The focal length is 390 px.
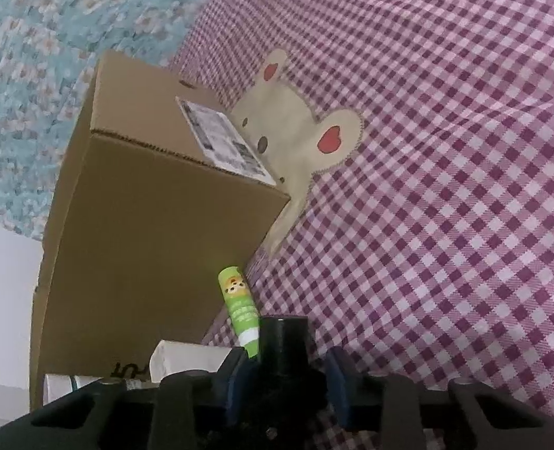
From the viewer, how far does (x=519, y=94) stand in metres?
0.114

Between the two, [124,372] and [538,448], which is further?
[124,372]

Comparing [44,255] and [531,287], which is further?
[44,255]

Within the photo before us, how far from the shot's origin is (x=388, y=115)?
0.165 meters

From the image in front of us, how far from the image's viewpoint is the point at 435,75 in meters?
0.147

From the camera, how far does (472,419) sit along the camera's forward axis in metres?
0.063

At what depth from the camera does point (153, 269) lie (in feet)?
0.652

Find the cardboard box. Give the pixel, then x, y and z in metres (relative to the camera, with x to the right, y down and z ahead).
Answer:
[155, 241], at (-0.061, 0.007, 0.190)

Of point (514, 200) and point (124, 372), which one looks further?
point (124, 372)

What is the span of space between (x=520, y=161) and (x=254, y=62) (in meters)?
0.233

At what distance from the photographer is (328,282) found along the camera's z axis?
170 mm

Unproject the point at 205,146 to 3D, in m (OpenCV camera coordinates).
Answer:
(-0.037, -0.041, 0.200)

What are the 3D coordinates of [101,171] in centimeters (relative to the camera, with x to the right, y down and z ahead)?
(-7.6, -2.4, 15.7)

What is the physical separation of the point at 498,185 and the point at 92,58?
95.2 centimetres

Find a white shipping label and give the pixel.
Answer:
(226,142)

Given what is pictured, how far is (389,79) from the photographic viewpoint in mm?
170

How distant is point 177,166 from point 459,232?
12.1 centimetres

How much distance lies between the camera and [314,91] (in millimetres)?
216

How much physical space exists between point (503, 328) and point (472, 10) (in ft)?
0.427
